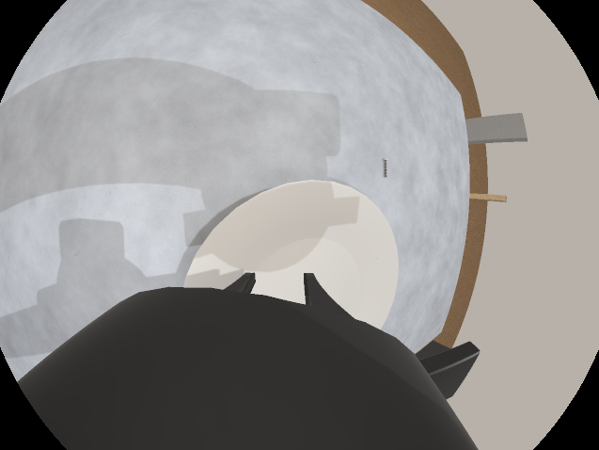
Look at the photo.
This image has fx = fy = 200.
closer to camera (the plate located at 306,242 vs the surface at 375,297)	plate located at 306,242
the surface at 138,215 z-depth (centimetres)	11.9
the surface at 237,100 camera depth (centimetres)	14.2
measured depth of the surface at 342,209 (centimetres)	18.3
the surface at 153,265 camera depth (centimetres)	12.8
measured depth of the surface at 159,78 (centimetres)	10.7
